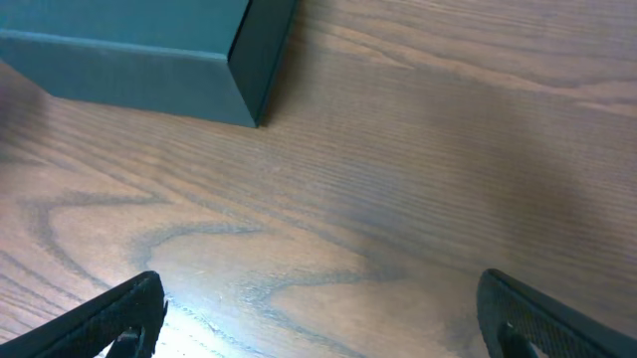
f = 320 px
Give a pixel on the box, and its distance along the optical axis in cm.
=> (149, 75), 22 cm
Let me know the depth of the spot at (552, 312). Measure in cm. Round it. Leave out the unit.
=> 7
